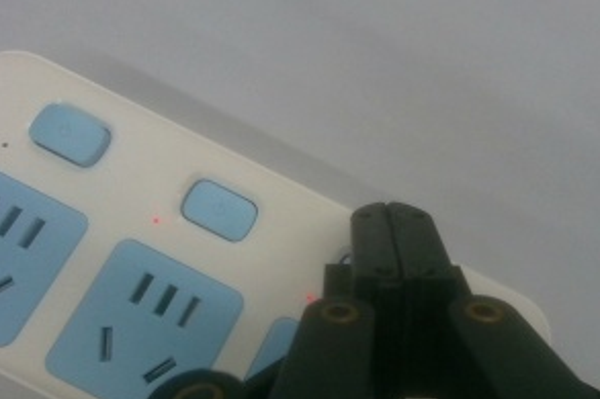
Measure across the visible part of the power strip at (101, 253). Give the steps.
Actual size ~ 6.9 cm
Endpoints: (34, 390), (166, 122)
Apparent size = sqrt((166 - 34)**2 + (390 - 122)**2) = 299 px
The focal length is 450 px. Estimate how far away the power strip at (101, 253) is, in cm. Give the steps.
Depth = focal length * actual size / apparent size = 450 * 6.9 / 299 = 10.4 cm
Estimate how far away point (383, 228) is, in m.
0.095
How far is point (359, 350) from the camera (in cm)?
6.3
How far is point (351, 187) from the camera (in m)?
0.150
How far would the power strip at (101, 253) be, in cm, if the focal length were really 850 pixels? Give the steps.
Depth = focal length * actual size / apparent size = 850 * 6.9 / 299 = 19.6 cm
